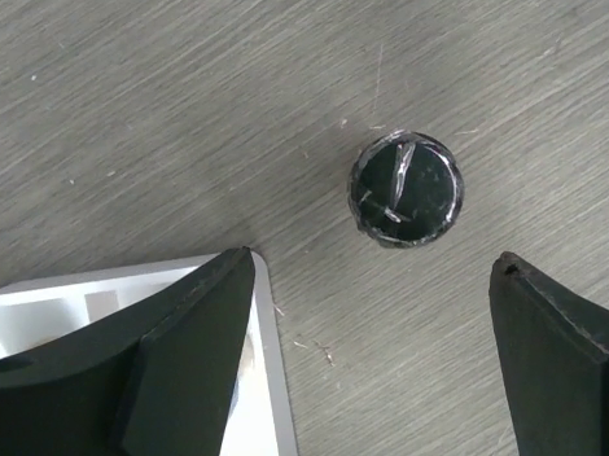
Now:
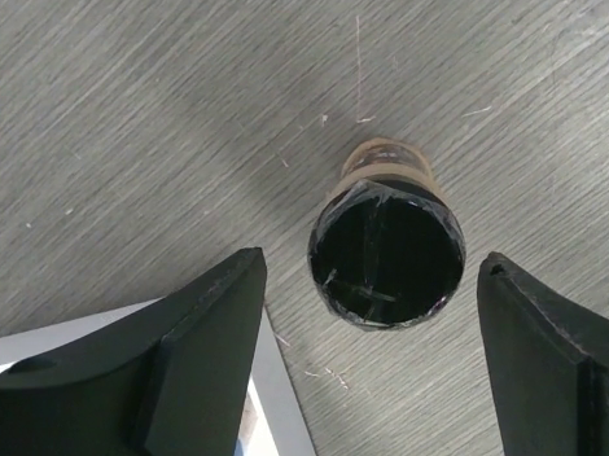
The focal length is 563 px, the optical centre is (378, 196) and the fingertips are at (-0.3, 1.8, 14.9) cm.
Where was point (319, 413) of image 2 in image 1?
[300, 383]
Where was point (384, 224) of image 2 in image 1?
[409, 163]
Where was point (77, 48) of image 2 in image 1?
[149, 39]
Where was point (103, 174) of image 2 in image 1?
[148, 144]
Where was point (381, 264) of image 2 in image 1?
[403, 192]
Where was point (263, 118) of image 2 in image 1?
[294, 115]
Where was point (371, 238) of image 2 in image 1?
[399, 171]
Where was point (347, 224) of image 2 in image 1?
[383, 158]
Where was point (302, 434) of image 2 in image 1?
[284, 399]
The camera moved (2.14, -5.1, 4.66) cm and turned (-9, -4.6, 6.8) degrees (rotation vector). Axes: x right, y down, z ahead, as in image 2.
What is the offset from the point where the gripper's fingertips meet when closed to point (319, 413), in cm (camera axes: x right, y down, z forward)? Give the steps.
Match in image 1: (300, 383)
Lens distortion: small
With the camera's turn undone = (300, 383) rotated by (9, 4.6, -6.8) degrees = (364, 293)
Shift in y = 293 - 413 = -120 px
Pixels from centre = 293 - 196 = 97 px
Depth = (focal length · move down - pixels from centre · move ahead) / shift = (563 · (-5.1) - 97 · 4.66) / (-120) = (-2871.3 - 452.02) / (-120) = -3323.32 / (-120) = 27.7 cm
Right of the camera = (x - centre x) · depth / focal length = (319 - 378) · 27.7 / 563 = -2.9 cm
Down from the camera = (y - centre y) · depth / focal length = (413 - 196) · 27.7 / 563 = 10.7 cm
Offset = (right, down, depth) - fingertips = (-2.9, 10.7, 27.7) - (-0.3, 1.8, 14.9) = (-2.6, 8.9, 12.8) cm
Is that point where the fingertips would close? no
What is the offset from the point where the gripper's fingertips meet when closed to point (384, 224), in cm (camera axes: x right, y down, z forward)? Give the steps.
Match in image 1: (409, 163)
Lens distortion: small
With the camera's turn undone = (409, 163) rotated by (9, 4.6, -6.8) degrees = (446, 66)
Shift in y = 66 - 224 = -158 px
Pixels from centre = 66 - 196 = -130 px
Depth = (focal length · move down - pixels from centre · move ahead) / shift = (563 · (-5.1) - (-130) · 4.66) / (-158) = (-2871.3 - (-605.8)) / (-158) = -2265.5 / (-158) = 14.3 cm
Right of the camera = (x - centre x) · depth / focal length = (384 - 378) · 14.3 / 563 = 0.2 cm
Down from the camera = (y - centre y) · depth / focal length = (224 - 196) · 14.3 / 563 = 0.7 cm
Offset = (right, down, depth) - fingertips = (0.2, 0.7, 14.3) - (-0.3, 1.8, 14.9) = (0.5, -1.1, -0.6) cm
Is that point where the fingertips would close? maybe
